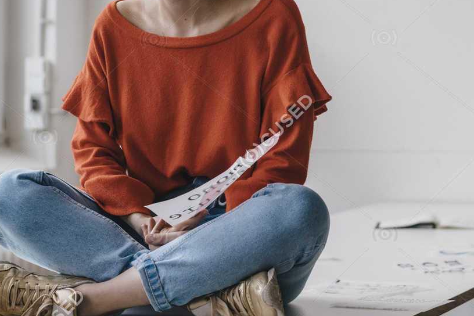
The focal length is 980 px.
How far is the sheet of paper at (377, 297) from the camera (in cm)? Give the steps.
Edges: (322, 293), (451, 300)
Actual size ≈ 21.8 cm
Size in the image = √((451 − 322)² + (300 − 293)²) = 129 px
Distance = focal length × actual size ÷ size in the image = 980 × 21.8 ÷ 129 = 165.6 cm
